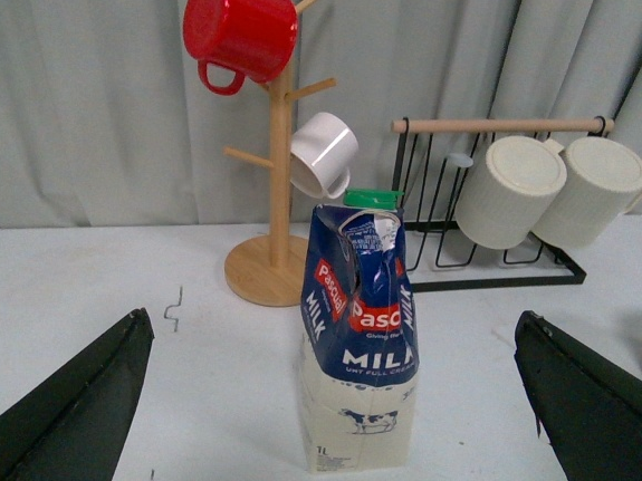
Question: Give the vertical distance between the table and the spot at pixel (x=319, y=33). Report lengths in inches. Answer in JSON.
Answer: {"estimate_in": 10.1}

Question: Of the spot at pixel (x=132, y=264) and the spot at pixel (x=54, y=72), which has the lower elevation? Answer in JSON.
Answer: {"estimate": "spot at pixel (x=132, y=264)"}

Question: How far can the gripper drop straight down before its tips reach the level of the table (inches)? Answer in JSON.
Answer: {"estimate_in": 9.9}

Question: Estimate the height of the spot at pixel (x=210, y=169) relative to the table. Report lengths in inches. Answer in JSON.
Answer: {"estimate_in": 3.8}

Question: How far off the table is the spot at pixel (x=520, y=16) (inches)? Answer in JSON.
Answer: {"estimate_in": 10.7}

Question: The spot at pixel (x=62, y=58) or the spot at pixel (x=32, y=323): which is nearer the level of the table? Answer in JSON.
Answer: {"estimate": "spot at pixel (x=32, y=323)"}

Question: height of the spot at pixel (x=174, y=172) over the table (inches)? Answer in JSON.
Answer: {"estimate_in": 3.6}

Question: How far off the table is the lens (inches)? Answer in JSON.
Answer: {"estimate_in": 12.6}

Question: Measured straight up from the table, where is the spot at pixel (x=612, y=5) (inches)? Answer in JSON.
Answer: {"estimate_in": 11.2}

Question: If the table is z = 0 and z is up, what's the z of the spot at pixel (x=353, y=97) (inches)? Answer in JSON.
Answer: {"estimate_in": 7.4}

